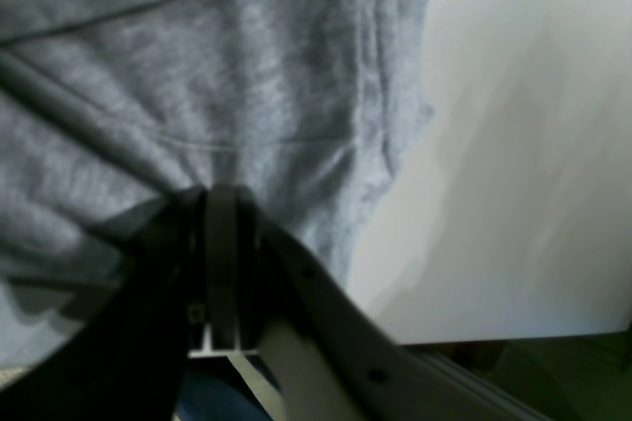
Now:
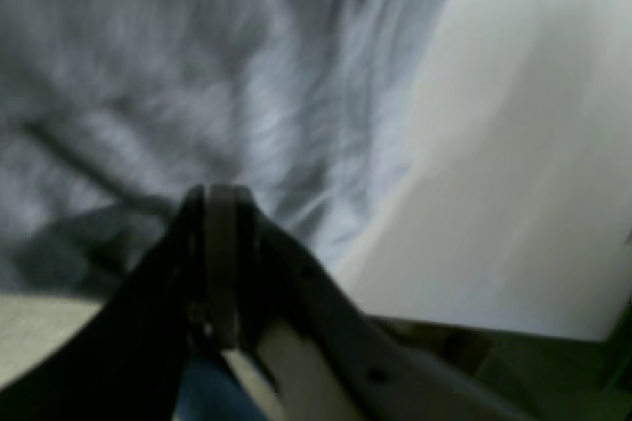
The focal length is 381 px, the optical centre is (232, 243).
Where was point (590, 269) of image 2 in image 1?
[608, 261]
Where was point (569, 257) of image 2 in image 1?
[585, 252]
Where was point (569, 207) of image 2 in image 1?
[585, 201]
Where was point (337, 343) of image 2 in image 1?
on the gripper
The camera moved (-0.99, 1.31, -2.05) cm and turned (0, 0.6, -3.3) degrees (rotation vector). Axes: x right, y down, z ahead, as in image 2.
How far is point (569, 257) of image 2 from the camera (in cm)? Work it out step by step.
Same point in image 1: (585, 252)
Lens distortion: small
Without the rotation = (585, 252) rotated by (0, -0.6, 3.3) degrees = (577, 272)
Shift in y = 272 - 257 = 15 px
Pixels from centre = 272 - 243 = 29 px
Depth = (focal length × move down - pixels from centre × move ahead) / shift = (381 × 1.31 - 29 × (-2.05)) / 15 = (499.11 - (-59.45)) / 15 = 558.56 / 15 = 37.2 cm
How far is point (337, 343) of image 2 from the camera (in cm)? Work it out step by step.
Same point in image 1: it moves with the camera, so can't triangulate
Estimated depth ≈ 6.4 cm
